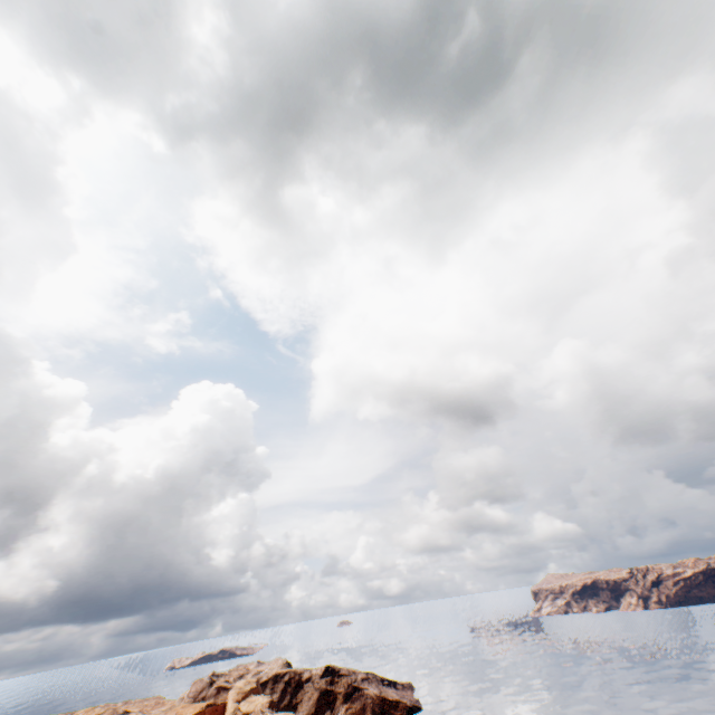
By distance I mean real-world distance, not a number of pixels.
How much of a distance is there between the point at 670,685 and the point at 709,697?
29.8 feet

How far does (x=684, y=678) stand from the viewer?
235ft

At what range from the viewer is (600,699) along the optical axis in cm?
6775

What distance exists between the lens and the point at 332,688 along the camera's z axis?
79.9 meters

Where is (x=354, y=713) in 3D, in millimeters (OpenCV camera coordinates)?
(-592, 75395, 75750)

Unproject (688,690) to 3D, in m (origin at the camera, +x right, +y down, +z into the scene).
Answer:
(60.81, 61.22, 65.62)

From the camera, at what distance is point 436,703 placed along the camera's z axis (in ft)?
261

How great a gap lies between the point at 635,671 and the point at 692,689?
1633 centimetres

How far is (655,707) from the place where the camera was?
201 feet

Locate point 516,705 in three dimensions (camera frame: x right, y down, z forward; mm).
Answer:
(31756, 69418, 71312)

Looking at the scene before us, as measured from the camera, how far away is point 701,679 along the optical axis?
69688 mm

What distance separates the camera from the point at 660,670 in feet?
255

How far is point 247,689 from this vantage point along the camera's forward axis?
7556 centimetres

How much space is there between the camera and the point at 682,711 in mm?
58531
